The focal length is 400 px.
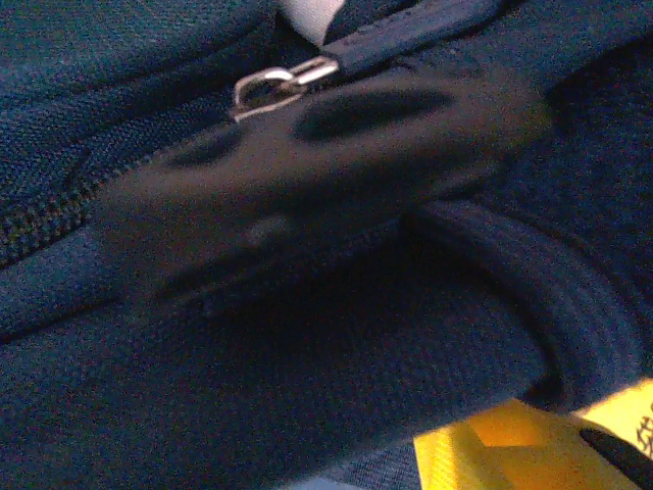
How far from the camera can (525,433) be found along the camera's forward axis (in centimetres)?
6.5

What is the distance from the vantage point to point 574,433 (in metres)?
0.063

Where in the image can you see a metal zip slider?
(281, 84)

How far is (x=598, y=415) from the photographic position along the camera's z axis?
0.197 m
